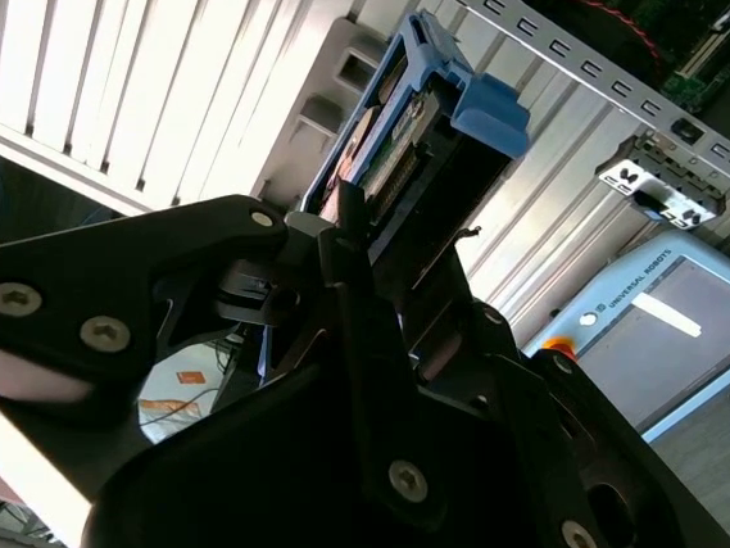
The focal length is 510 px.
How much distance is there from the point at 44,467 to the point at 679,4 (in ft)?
1.597

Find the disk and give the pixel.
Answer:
[397,143]

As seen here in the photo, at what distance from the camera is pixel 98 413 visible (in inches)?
2.66

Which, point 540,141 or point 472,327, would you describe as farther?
point 540,141

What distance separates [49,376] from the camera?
0.064 m

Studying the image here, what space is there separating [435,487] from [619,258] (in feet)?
1.668

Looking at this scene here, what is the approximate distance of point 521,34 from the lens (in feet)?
0.909

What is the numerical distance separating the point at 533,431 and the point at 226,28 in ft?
1.490

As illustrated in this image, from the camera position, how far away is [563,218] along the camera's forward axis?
52.3 centimetres

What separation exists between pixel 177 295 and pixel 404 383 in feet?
0.149

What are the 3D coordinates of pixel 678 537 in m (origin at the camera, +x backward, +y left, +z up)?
(-0.086, -0.053, -0.044)

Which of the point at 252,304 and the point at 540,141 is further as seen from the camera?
the point at 540,141

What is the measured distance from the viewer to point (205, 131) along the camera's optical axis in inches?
19.42

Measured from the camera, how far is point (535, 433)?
0.287ft

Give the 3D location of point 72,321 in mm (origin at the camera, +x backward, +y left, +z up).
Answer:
(-69, 41, -7)

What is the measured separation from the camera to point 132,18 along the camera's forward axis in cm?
44.0

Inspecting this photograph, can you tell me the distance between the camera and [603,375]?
0.596m

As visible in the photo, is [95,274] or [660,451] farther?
[660,451]
